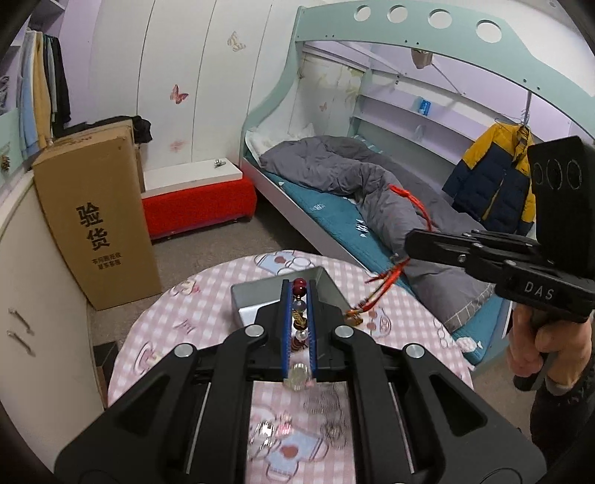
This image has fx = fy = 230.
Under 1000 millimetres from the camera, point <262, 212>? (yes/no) No
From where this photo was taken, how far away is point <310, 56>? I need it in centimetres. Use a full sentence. The range from the camera to point <310, 56> is 141.6 centimetres.
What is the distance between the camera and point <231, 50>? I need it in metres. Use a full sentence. The camera sees point <231, 50> at a depth of 1.105 metres.
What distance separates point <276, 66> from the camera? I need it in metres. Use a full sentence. The estimated depth of point <276, 66> from the camera is 1.349 metres.
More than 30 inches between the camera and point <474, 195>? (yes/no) Yes
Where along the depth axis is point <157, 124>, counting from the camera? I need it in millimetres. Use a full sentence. The z-distance from the camera to point <157, 124> is 1134 millimetres.
